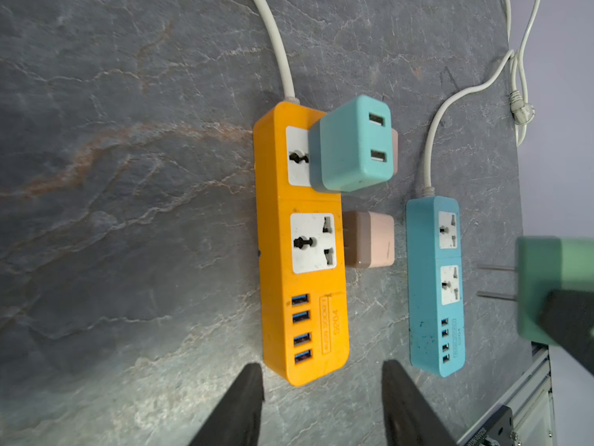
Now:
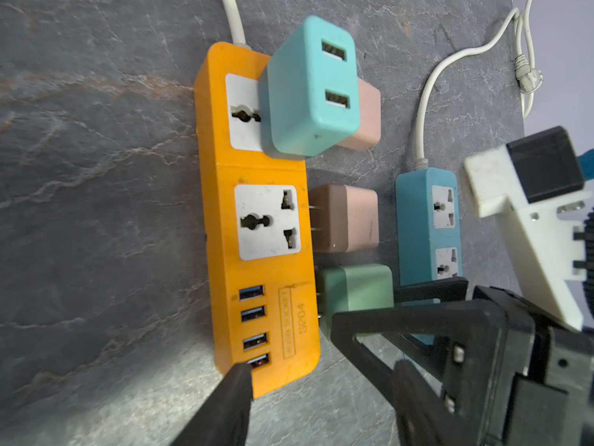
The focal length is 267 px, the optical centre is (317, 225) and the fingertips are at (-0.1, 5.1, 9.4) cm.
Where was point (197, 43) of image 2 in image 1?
[256, 95]
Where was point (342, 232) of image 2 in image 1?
[367, 251]
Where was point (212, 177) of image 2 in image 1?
[272, 207]
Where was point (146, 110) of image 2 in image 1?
[218, 150]
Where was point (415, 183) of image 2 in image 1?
[423, 208]
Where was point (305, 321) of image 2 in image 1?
[338, 324]
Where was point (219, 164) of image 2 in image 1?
[279, 197]
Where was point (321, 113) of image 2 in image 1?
[367, 167]
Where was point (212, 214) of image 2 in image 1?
[272, 236]
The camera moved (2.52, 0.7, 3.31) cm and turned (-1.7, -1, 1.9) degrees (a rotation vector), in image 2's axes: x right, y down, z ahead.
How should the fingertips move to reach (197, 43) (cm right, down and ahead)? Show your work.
Match in image 1: (256, 95)
Lens distortion: small
Without the rotation = (256, 95) rotated by (1.7, 1, -1.9) degrees = (256, 88)
Shift in x = 256 - 197 = 59 px
Pixels from centre = 256 - 317 = -61 px
Depth = (focal length × move right - pixels from centre × move ahead) / shift = (267 × 2.52 - (-61) × 3.31) / 59 = (672.84 - (-201.91)) / 59 = 874.75 / 59 = 14.8 cm
Right of the camera ≈ -6.7 cm
Down from the camera ≈ -9.5 cm
From the fingertips = (right, down, depth) - fingertips = (-6.7, -9.5, 14.8) - (-0.1, 5.1, 9.4) = (-6.6, -14.6, 5.4) cm
Between the fingers? no
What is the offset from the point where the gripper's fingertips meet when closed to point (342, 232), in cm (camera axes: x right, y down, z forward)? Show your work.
Match in image 1: (367, 251)
Lens distortion: small
Without the rotation = (367, 251) rotated by (1.7, 1, -1.9) degrees = (372, 241)
Shift in x = 372 - 342 = 30 px
Pixels from centre = 372 - 317 = 55 px
Depth = (focal length × move right - pixels from centre × move ahead) / shift = (267 × 2.52 - 55 × 3.31) / 30 = (672.84 - 182.05) / 30 = 490.79 / 30 = 16.4 cm
Right of the camera = (x - centre x) × depth / focal length = (342 - 317) × 16.4 / 267 = 1.5 cm
Down from the camera = (y - centre y) × depth / focal length = (232 - 225) × 16.4 / 267 = 0.4 cm
From the fingertips = (right, down, depth) - fingertips = (1.5, 0.4, 16.4) - (-0.1, 5.1, 9.4) = (1.6, -4.7, 7.0) cm
Between the fingers? no
